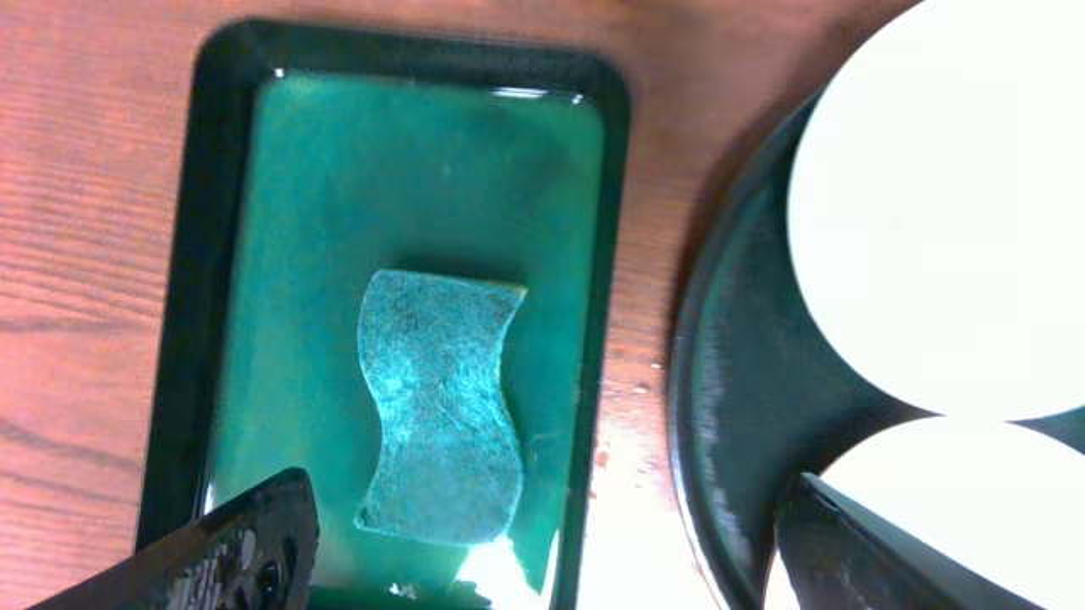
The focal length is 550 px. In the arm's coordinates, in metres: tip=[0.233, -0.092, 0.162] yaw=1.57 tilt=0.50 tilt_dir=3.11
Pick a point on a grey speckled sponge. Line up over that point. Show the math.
Grey speckled sponge: at (443, 497)
Where the gripper would land: (539, 391)
Gap right in the picture ≈ -0.041 m
Gap up in the picture ≈ -0.043 m
Picture right, in the arm's axes = (cos(yaw), sin(yaw)) = (cos(1.57), sin(1.57)) = (0.001, 1.000)
Picture up, in the arm's axes = (-sin(yaw), cos(yaw)) = (-1.000, 0.001)
Move = gap right × picture right + gap up × picture up = -0.041 × (0.001, 1.000) + (-0.043) × (-1.000, 0.001) = (0.043, -0.041) m
New position = tip + move = (0.233, -0.092) + (0.043, -0.041) = (0.276, -0.133) m
Length of the move = √(0.043² + (-0.041)²) = 0.059 m
Already lined up (within 0.02 m)? 0.059 ≥ 0.02, so no
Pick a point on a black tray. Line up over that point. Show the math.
Black tray: at (773, 407)
Where the gripper would land: (539, 391)
Gap right in the picture ≈ 0.113 m
Gap up in the picture ≈ -0.007 m
Picture right, in the arm's axes = (cos(yaw), sin(yaw)) = (cos(1.57), sin(1.57)) = (0.001, 1.000)
Picture up, in the arm's axes = (-sin(yaw), cos(yaw)) = (-1.000, 0.001)
Move = gap right × picture right + gap up × picture up = 0.113 × (0.001, 1.000) + (-0.007) × (-1.000, 0.001) = (0.007, 0.113) m
New position = tip + move = (0.233, -0.092) + (0.007, 0.113) = (0.240, 0.021) m
Length of the move = √(0.007² + 0.113²) = 0.113 m
Already lined up (within 0.02 m)? 0.113 ≥ 0.02, so no
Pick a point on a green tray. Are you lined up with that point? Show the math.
Green tray: at (394, 151)
Where the gripper would land: (539, 391)
Gap right in the picture ≈ -0.072 m
Gap up in the picture ≈ 0.117 m
Picture right, in the arm's axes = (cos(yaw), sin(yaw)) = (cos(1.57), sin(1.57)) = (0.001, 1.000)
Picture up, in the arm's axes = (-sin(yaw), cos(yaw)) = (-1.000, 0.001)
Move = gap right × picture right + gap up × picture up = -0.072 × (0.001, 1.000) + 0.117 × (-1.000, 0.001) = (-0.117, -0.072) m
New position = tip + move = (0.233, -0.092) + (-0.117, -0.072) = (0.116, -0.164) m
Length of the move = √((-0.117)² + (-0.072)²) = 0.137 m
Lined up (within 0.02 m)? 0.137 ≥ 0.02, so no
